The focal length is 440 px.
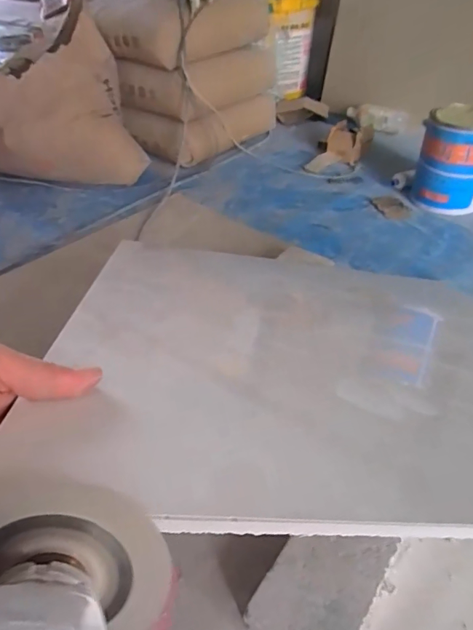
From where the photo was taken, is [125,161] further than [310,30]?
No

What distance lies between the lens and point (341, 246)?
0.948 metres

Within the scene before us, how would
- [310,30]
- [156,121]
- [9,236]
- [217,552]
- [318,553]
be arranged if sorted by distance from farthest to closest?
[310,30] > [156,121] > [9,236] > [217,552] > [318,553]

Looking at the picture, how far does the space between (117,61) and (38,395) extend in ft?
4.212

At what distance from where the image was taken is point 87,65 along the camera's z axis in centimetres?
112.9

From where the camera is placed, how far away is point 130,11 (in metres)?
1.208

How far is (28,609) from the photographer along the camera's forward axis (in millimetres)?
145

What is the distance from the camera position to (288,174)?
1.219 metres

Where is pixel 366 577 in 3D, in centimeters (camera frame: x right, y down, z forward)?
(12.7, 25.6, 42.5)

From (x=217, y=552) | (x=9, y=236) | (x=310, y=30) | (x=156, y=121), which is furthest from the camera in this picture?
(x=310, y=30)

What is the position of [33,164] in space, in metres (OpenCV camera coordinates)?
(-0.535, -0.399, 1.153)

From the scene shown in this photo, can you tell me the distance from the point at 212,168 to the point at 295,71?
737 mm

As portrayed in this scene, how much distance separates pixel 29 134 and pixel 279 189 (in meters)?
0.642

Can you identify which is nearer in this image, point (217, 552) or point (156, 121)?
point (217, 552)

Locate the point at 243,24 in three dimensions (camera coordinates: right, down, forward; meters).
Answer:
(0.019, -0.793, 1.190)

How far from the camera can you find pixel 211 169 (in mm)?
1247

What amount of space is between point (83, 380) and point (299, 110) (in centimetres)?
150.4

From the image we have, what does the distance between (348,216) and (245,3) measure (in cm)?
64.7

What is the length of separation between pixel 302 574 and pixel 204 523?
30.2 centimetres

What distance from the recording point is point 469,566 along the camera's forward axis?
1.529 feet

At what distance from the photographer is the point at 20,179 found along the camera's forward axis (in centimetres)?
118.8

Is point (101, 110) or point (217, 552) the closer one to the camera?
point (217, 552)

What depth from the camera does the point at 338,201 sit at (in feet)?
3.598
